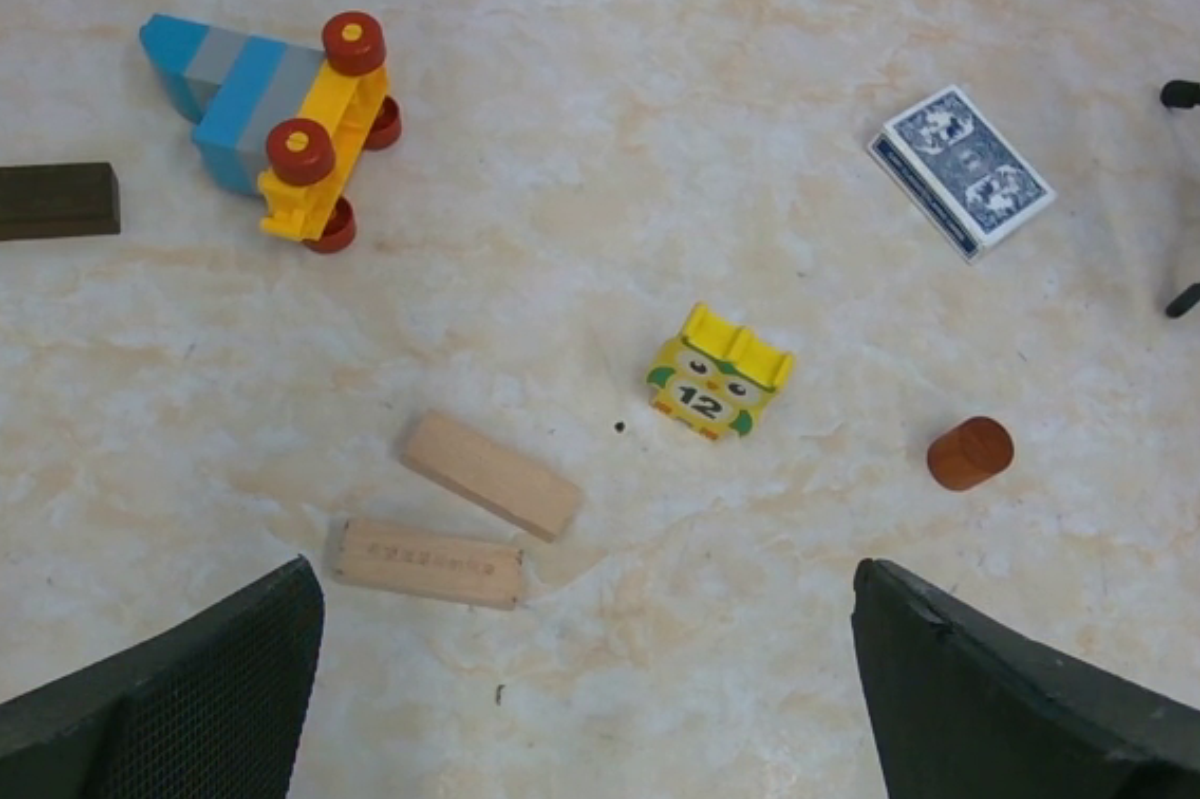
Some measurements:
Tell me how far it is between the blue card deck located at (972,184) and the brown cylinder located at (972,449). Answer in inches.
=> ~6.5in
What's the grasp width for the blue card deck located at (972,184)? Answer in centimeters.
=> ~8.8cm
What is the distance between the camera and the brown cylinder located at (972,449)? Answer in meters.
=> ~0.428m
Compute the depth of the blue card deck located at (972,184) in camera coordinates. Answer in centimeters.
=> ~50.0cm
